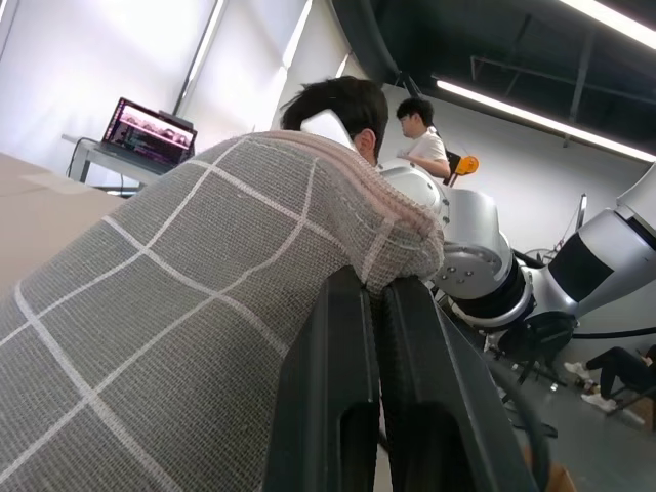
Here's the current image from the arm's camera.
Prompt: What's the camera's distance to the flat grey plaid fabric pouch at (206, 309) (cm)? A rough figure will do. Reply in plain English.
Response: 10 centimetres.

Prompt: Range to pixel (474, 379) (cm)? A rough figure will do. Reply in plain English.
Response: It's 6 centimetres away.

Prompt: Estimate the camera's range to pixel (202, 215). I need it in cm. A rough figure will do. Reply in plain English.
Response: 12 centimetres or so.

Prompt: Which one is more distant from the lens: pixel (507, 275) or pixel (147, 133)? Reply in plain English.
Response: It's pixel (147, 133).

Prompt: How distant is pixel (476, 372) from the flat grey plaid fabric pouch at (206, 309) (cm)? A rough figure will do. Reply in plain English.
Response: ~6 centimetres

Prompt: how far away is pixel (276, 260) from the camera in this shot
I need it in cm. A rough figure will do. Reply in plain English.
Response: Roughly 11 centimetres.

